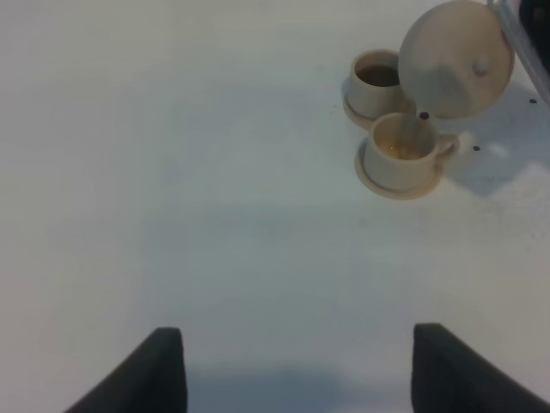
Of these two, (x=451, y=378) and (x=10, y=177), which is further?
(x=10, y=177)

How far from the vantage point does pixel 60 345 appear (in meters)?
0.34

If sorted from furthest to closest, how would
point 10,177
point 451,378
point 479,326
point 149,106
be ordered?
point 149,106 → point 10,177 → point 479,326 → point 451,378

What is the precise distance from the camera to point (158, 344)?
109 millimetres

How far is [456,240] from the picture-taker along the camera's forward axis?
381 mm

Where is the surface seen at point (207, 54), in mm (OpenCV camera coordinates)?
(-69, -147, 497)

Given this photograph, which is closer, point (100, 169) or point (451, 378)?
point (451, 378)

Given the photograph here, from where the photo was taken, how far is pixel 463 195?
40.3 cm

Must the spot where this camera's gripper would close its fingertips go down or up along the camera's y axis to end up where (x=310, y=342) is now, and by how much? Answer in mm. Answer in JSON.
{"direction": "down", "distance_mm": 56}

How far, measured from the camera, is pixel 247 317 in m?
0.35

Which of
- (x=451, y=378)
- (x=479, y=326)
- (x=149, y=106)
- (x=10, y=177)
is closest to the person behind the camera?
(x=451, y=378)

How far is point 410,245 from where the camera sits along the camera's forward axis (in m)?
0.38

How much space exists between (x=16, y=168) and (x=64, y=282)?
0.390 feet

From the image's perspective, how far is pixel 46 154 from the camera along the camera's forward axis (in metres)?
0.43

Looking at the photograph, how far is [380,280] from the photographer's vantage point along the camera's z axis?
1.193 feet

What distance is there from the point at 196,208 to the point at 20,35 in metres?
0.28

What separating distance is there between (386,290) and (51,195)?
0.26 m

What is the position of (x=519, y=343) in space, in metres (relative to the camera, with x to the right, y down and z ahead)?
(0.154, 0.086, 0.338)

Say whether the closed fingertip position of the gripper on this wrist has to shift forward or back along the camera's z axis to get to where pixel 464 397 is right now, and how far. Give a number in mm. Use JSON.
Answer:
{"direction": "back", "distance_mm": 32}

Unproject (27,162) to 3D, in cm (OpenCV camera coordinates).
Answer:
(-20.4, -3.9, 42.6)

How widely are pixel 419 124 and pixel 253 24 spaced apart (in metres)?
0.22

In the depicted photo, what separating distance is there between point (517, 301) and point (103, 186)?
31.5 cm

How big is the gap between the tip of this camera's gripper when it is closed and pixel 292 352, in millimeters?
221

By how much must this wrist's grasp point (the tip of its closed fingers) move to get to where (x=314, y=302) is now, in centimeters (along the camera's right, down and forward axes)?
(2.0, 3.3, 23.2)

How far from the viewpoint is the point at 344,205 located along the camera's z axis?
399mm

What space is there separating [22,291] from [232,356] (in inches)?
6.05
